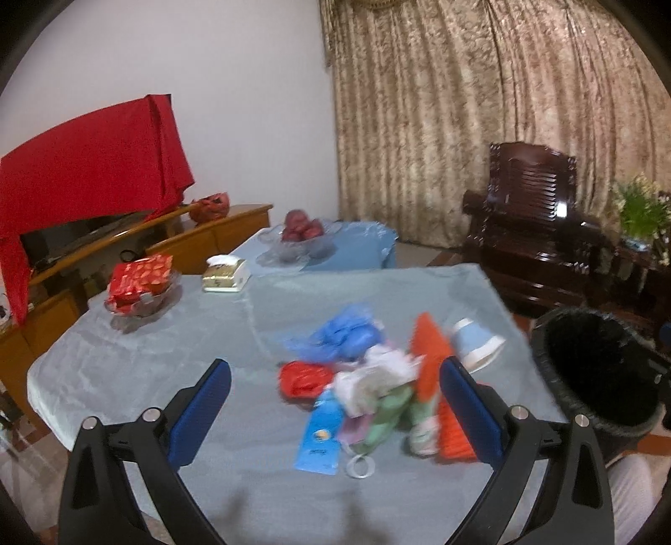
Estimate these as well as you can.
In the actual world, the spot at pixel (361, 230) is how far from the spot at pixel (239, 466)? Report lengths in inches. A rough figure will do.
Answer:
37 inches
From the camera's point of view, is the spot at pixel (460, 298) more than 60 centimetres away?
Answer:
No
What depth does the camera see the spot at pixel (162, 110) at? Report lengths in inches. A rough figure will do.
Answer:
34 inches
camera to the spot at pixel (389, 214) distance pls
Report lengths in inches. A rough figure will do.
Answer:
93 inches
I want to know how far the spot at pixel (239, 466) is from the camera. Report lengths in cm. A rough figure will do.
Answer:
23 centimetres
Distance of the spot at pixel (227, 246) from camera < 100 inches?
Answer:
Yes
